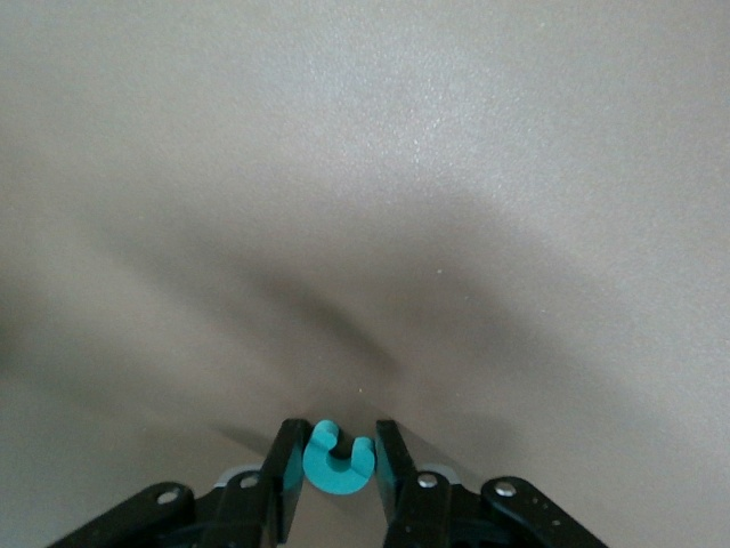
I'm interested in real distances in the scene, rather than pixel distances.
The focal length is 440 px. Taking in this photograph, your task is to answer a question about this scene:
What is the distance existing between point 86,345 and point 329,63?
0.128 metres

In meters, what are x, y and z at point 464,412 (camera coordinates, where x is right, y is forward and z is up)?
(0.033, 0.150, -0.045)

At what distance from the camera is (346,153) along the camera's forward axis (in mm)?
137

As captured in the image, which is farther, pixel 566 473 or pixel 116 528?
pixel 566 473

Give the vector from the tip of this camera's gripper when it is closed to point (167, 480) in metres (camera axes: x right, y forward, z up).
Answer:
(-0.065, 0.000, -0.013)

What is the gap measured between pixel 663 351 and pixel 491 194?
75 millimetres

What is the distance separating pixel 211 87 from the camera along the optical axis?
136mm

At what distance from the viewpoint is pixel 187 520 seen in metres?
0.107

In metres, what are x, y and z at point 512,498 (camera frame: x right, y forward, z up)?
(0.035, 0.107, -0.053)

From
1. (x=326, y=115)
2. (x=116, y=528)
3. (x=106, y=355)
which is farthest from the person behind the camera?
(x=106, y=355)

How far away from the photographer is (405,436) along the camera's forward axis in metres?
0.153

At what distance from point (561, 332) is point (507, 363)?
0.020 meters

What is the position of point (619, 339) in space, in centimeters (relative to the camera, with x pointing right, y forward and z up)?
(8.1, 14.1, -1.9)

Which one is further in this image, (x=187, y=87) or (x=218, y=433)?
(x=218, y=433)

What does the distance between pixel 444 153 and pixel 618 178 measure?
53 mm

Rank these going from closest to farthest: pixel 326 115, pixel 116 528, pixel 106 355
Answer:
pixel 116 528 < pixel 326 115 < pixel 106 355

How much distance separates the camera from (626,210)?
0.133 metres

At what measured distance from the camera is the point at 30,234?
0.492 feet

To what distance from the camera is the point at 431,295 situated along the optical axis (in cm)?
14.3

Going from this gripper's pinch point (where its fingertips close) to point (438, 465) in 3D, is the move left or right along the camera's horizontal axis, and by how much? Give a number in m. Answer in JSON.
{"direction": "right", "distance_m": 0.035}

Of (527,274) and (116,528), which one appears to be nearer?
(116,528)

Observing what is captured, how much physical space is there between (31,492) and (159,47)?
171mm

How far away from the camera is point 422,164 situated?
0.445ft

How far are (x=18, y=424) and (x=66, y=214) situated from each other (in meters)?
0.084

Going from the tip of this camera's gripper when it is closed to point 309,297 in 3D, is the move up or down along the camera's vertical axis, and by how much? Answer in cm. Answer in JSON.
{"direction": "up", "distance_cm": 5.6}

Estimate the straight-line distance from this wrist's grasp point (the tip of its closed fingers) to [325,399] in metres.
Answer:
0.024

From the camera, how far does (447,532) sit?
0.329 ft
